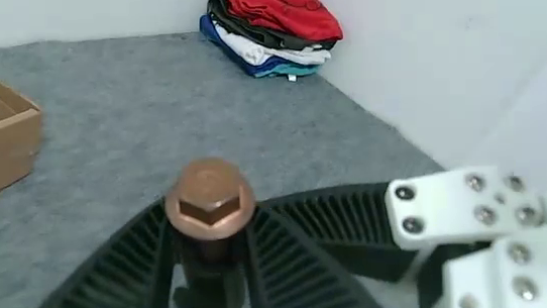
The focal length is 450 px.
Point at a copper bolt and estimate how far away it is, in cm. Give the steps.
Pixel: (211, 200)
Edges: (190, 237), (234, 165)
Size in the image = √((234 - 190)² + (237 - 165)²) = 84 px
True size ≈ 2.2 cm
Distance = focal length · true size / size in the image = 450 · 2.2 / 84 = 11.8 cm
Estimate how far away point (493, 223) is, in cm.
13.1
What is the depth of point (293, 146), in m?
0.56
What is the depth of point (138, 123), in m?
0.49
